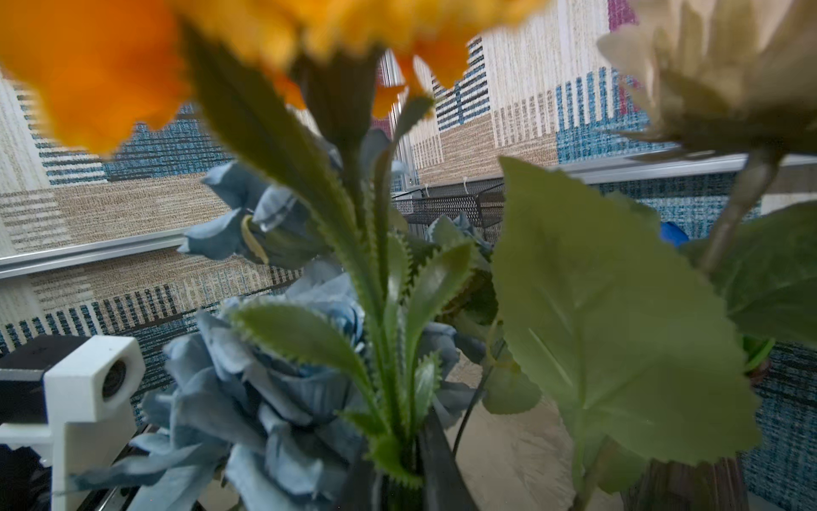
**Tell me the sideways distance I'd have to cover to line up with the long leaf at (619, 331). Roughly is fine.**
right 6 cm

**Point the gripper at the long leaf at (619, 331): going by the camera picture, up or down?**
up

